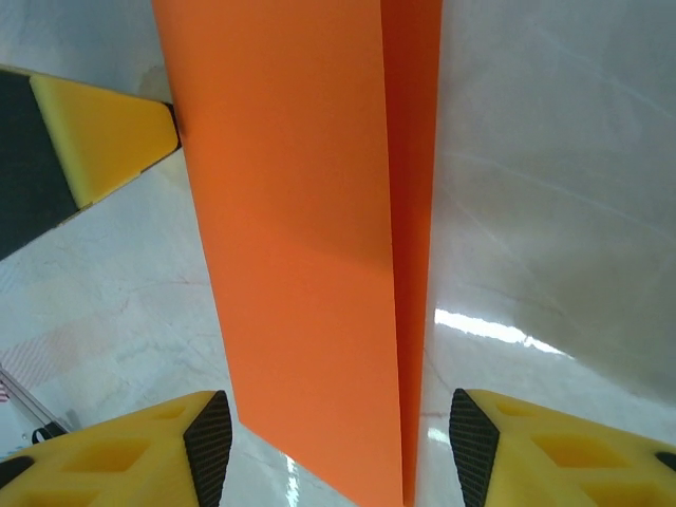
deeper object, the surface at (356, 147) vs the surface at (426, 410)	the surface at (426, 410)
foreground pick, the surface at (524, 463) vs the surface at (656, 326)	the surface at (524, 463)
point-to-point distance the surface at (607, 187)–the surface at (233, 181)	10.3 cm
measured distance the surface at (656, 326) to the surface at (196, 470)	9.6 cm
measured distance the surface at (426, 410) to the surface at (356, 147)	8.5 cm
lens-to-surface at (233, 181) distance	13.6 cm
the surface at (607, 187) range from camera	8.2 cm
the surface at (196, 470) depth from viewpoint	7.5 cm
